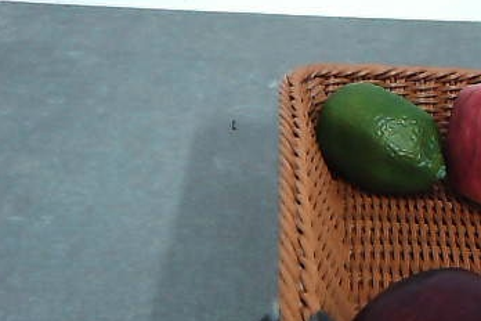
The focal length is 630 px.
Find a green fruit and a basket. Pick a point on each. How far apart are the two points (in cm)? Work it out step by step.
Green fruit: pixel (380, 141), depth ~ 35.2 cm
Basket: pixel (349, 241), depth ~ 33.8 cm
Offset across the image ~ 5.8 cm
Depth offset = 35.2 - 33.8 = 1.4 cm
Straight-line distance = sqrt(offset across the image**2 + depth offset**2) = sqrt(5.8**2 + 1.4**2) = 6.0 cm
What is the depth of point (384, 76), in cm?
40.4
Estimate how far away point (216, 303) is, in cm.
31.0
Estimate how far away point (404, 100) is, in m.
0.369
